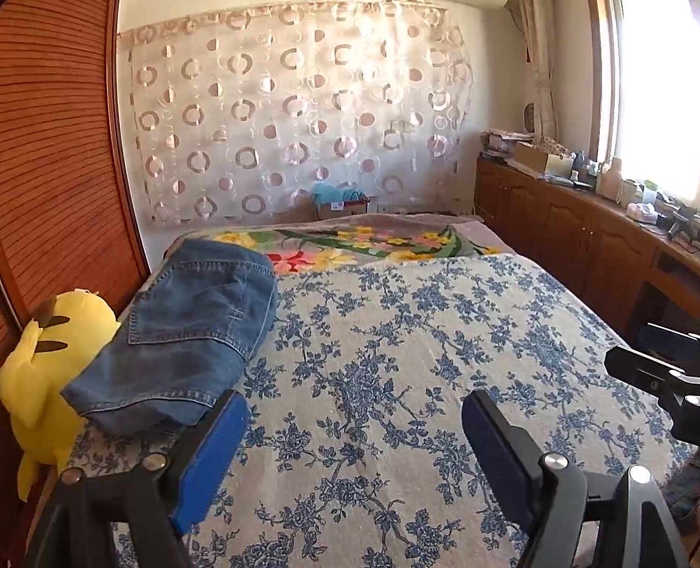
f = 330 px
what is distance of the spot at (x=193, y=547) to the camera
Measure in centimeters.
It's 15.7 centimeters away.

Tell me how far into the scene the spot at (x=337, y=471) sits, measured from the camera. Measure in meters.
Somewhere near 0.224 meters.

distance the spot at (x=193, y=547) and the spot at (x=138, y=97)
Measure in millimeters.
Around 2331 millimeters, point to point.

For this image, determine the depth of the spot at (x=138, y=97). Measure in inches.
Estimated at 59.9 inches.

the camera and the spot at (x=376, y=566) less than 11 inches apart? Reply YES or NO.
YES

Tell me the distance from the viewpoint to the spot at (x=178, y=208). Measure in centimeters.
Its depth is about 195.2 centimeters.

